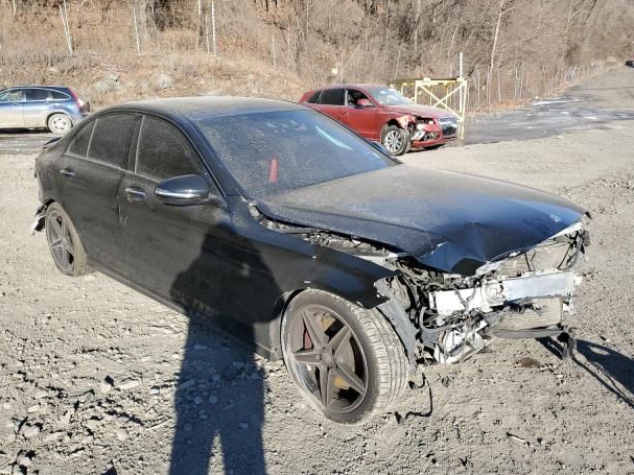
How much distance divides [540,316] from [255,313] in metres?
1.62

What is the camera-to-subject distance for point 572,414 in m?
2.82

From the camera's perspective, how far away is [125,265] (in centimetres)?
393

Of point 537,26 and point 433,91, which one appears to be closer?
point 433,91

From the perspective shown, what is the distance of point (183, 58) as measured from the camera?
1006 inches

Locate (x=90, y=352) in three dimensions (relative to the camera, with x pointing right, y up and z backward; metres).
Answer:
(-1.54, -0.78, -3.59)

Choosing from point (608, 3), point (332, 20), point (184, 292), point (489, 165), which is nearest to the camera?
point (184, 292)

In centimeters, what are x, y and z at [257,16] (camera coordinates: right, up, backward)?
(-378, 1405, -3356)

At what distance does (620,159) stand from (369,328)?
32.4 ft

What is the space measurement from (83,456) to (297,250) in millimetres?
1470

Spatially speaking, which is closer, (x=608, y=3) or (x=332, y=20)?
(x=332, y=20)

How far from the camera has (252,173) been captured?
10.8 ft

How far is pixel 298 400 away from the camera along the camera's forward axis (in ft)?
9.93

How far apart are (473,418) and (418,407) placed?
0.30 m

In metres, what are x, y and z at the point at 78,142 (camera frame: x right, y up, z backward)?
(-2.03, 0.81, -4.50)

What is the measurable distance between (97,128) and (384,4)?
38322 mm

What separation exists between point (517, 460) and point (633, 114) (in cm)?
2213

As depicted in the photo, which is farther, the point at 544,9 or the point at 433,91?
the point at 544,9

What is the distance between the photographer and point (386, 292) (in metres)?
2.52

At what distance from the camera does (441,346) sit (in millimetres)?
2646

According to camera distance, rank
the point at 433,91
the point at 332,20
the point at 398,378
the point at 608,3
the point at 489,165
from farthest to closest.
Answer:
1. the point at 608,3
2. the point at 332,20
3. the point at 433,91
4. the point at 489,165
5. the point at 398,378

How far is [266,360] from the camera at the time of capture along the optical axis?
3.39 meters

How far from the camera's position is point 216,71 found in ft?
82.3
